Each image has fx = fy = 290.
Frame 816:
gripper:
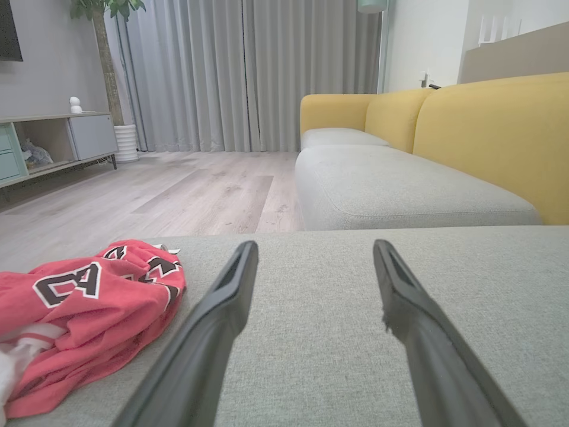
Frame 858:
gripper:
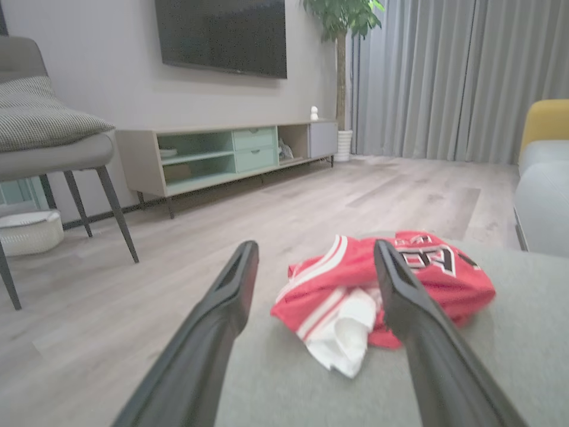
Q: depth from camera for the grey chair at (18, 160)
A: 37 inches.
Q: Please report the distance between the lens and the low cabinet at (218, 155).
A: 78 inches.
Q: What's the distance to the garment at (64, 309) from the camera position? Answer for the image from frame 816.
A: 8 inches.
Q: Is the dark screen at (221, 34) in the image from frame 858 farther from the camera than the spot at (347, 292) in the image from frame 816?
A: Yes.
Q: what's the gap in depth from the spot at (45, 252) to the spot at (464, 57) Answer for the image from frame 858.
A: 61 inches.
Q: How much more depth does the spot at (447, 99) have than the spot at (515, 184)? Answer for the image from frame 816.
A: 18 inches.
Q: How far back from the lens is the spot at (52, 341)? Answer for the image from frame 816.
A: 8 inches.
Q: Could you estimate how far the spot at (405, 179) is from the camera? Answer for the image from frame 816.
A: 32 inches.
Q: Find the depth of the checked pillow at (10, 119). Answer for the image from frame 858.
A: 38 inches.
